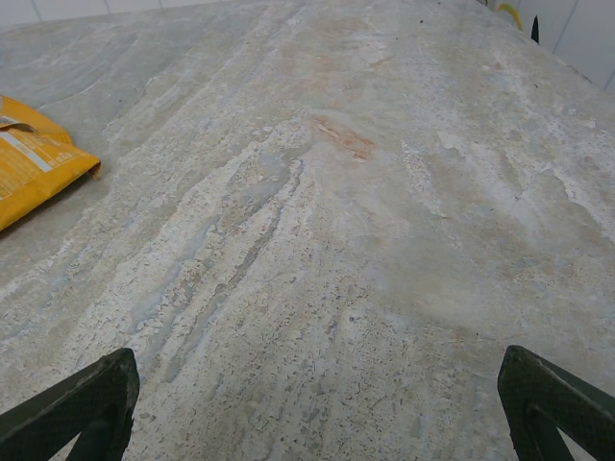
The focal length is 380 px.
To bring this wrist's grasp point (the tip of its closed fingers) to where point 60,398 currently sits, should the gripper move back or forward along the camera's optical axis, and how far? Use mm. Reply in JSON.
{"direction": "back", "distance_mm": 27}

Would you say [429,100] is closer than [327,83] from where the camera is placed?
Yes

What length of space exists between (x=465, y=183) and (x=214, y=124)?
0.521ft

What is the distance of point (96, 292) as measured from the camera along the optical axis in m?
0.16

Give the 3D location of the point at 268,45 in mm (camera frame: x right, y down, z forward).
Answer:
(-38, -164, 330)

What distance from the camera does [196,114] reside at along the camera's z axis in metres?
0.26

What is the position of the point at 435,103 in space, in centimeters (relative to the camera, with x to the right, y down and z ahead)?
(8.3, -8.5, 24.9)

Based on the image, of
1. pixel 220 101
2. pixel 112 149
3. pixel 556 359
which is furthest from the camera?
pixel 220 101

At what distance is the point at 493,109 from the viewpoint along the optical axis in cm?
24.0

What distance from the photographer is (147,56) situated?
33.0 cm

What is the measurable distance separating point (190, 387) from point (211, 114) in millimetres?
183

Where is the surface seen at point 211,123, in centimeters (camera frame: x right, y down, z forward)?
(-6.5, -7.1, 24.7)

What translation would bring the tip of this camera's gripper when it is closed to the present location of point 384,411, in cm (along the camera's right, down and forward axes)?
(2.2, 2.4, 2.7)

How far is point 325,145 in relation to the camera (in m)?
0.22

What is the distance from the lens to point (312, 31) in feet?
1.14

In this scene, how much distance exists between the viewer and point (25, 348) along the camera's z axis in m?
0.14

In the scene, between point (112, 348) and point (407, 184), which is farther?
point (407, 184)

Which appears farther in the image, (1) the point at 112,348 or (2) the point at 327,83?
(2) the point at 327,83

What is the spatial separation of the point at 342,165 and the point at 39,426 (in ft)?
0.57

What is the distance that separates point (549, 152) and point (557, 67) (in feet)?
0.37

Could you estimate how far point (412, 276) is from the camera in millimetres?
156

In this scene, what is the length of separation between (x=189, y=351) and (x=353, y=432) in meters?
0.07

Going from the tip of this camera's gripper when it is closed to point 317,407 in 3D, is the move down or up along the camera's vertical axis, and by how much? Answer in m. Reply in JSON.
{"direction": "down", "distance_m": 0.023}

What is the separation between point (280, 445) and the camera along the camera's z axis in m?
0.12

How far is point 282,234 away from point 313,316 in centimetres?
4.5

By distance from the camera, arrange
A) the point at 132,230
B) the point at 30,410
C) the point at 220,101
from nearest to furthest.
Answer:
the point at 30,410 → the point at 132,230 → the point at 220,101

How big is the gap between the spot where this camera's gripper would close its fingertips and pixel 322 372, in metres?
0.04
